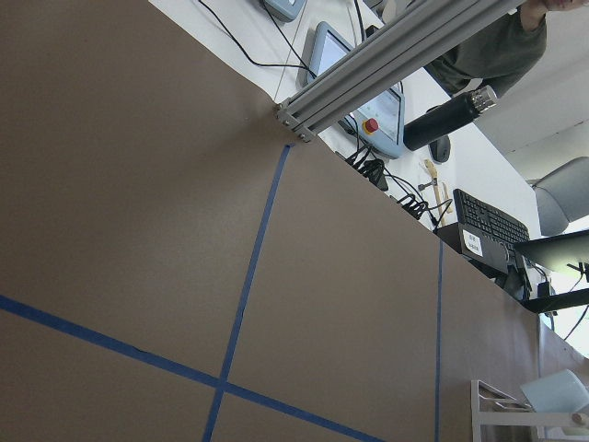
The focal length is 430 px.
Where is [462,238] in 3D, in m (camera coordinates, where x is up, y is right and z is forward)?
(-0.036, 0.389, 0.994)

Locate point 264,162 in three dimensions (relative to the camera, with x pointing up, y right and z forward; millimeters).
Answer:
(84, -42, 590)

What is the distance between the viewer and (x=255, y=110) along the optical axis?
0.609m

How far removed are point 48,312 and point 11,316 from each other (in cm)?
2.7

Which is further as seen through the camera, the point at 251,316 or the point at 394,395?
the point at 394,395

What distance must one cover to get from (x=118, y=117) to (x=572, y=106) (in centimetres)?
230.3

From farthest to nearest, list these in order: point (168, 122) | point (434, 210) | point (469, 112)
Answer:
point (434, 210), point (469, 112), point (168, 122)

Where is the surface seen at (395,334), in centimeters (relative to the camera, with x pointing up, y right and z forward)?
(-17.3, 15.6, 66.5)

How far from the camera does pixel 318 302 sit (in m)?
0.577

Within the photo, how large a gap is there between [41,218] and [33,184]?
3.3 cm

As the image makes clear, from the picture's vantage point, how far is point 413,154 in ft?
3.627

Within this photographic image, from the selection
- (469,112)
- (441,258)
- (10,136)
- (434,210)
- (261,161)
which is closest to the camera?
(10,136)

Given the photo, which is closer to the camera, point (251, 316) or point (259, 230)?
point (251, 316)

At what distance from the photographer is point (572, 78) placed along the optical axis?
215.5 cm

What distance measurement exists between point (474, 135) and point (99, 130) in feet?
4.209

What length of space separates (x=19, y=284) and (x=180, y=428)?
0.642 feet

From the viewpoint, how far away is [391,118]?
1.024 meters

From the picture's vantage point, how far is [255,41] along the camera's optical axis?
82.3 centimetres

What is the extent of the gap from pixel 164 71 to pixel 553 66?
2407 millimetres

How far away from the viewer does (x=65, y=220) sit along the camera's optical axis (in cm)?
39.6

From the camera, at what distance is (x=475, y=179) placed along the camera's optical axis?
4.327 ft

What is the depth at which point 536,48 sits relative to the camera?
1595mm

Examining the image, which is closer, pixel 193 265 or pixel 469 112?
pixel 193 265
